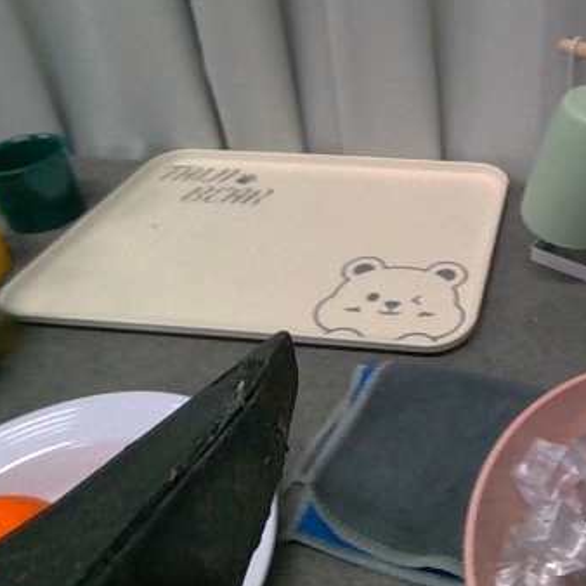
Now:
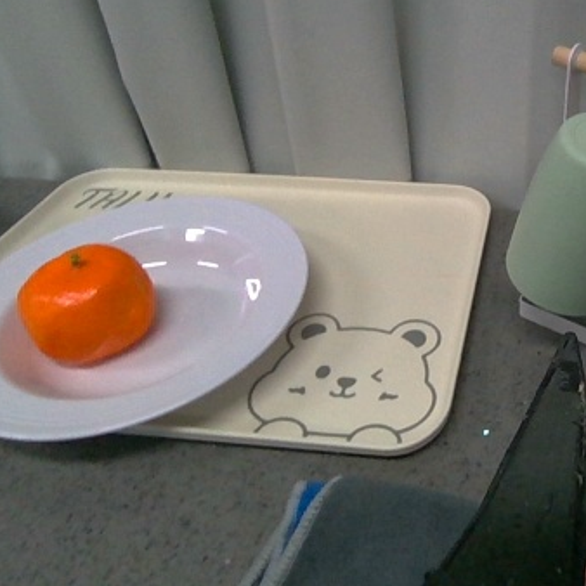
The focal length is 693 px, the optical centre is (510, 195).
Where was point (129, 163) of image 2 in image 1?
[204, 145]
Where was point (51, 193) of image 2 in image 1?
[140, 168]
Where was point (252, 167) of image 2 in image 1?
[307, 147]
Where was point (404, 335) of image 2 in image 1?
[438, 272]
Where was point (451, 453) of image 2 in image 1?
[477, 353]
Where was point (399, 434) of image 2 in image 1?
[435, 339]
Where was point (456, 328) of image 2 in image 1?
[480, 267]
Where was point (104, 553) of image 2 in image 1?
hidden
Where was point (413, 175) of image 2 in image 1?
[443, 155]
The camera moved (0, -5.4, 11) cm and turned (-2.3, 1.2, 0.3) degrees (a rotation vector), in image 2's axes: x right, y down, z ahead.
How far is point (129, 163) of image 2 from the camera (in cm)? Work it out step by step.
Same point in image 1: (204, 145)
Lens distortion: small
Corrected for the turn = (204, 145) rotated by (2.3, -1.2, -0.3) degrees = (185, 118)
Disparity in x = 185 − 129 = 56 px
Pixels from centre = 185 − 510 = -325 px
Depth = (focal length × move right − pixels from centre × move ahead) / disparity = (693 × 0 − (-325) × 11) / 56 = (0 − (-3575)) / 56 = 3575 / 56 = 63.8 cm
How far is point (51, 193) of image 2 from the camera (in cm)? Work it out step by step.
Same point in image 1: (140, 168)
Lens distortion: too large to triangulate
Depth ≈ 63.2 cm
